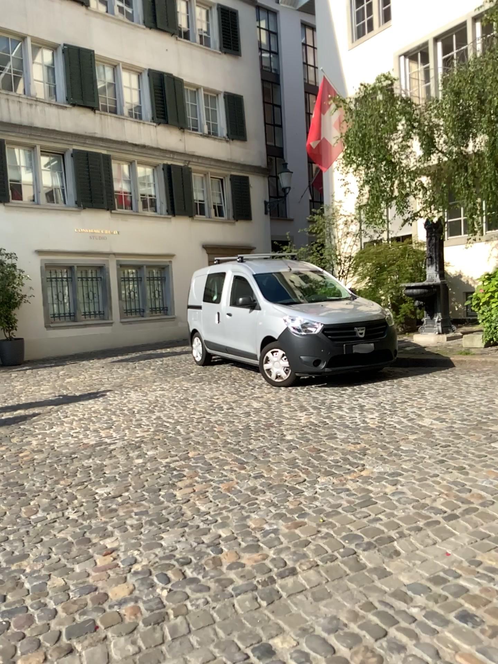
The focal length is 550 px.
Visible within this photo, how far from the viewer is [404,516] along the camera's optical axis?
3051 mm

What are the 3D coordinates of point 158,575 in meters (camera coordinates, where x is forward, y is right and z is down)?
(2.66, -0.44, 1.18)

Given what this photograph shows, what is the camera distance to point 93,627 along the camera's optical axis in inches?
90.5

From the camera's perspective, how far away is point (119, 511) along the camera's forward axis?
3453 mm

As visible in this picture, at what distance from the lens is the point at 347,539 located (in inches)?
112

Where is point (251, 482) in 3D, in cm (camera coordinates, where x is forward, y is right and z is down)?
(375, 1, 103)

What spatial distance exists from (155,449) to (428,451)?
2226 millimetres

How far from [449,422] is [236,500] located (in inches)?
83.8

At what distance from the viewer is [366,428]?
4.72 metres

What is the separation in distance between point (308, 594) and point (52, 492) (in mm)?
2163

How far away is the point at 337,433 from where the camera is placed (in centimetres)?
466

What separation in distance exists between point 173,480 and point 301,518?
115 centimetres

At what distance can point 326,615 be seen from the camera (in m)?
2.27

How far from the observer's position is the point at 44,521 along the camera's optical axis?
3385 millimetres

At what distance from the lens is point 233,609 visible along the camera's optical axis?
237cm

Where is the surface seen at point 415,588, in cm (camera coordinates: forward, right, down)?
(239, 71, 112)
